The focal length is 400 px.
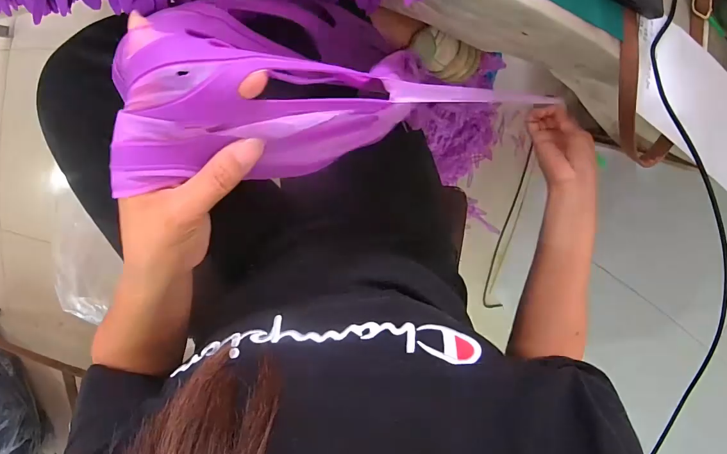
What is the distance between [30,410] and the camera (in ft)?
3.373

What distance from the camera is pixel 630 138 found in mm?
316

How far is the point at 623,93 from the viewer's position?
297mm

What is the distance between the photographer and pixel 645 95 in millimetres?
308

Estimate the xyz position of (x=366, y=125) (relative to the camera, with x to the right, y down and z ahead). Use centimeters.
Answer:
(0.3, -6.8, 26.2)

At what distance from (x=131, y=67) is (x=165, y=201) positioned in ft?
0.254

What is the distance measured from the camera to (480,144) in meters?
1.033

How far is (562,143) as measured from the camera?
38.7 centimetres

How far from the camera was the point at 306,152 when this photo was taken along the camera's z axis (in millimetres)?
241

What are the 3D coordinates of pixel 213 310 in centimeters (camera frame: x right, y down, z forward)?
(-13.1, 7.4, 32.5)

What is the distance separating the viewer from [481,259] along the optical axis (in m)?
1.181

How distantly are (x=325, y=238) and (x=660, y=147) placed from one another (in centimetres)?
40.3

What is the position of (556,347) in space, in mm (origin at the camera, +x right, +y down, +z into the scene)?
(217, 127, 382)

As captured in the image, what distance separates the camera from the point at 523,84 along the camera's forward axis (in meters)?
1.093
